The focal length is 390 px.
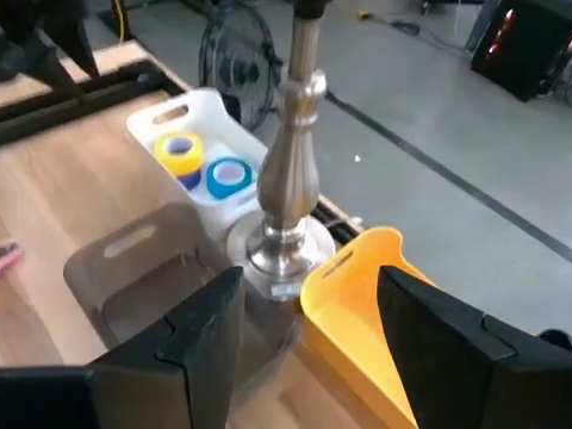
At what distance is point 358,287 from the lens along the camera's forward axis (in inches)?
17.45

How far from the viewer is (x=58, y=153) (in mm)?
560

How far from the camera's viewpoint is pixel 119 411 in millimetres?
40

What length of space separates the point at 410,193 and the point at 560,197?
772 millimetres

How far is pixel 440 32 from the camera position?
305.1 centimetres

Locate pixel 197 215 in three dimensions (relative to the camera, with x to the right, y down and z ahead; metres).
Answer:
(-0.096, 0.001, 0.414)

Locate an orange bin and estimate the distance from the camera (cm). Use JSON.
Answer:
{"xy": [361, 311], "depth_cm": 42.8}

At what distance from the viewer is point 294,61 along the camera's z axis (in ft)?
0.884

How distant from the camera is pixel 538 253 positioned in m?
1.653

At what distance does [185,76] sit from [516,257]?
1923 mm

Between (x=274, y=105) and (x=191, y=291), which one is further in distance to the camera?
(x=274, y=105)

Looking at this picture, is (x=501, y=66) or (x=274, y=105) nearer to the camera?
(x=274, y=105)

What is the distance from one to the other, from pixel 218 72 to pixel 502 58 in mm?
1965

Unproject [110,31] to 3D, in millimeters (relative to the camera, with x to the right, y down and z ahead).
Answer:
(-1165, -1211, 2518)

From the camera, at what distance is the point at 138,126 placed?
49.4 cm

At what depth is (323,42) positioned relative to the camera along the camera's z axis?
2755 mm

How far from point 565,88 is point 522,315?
5.959 feet
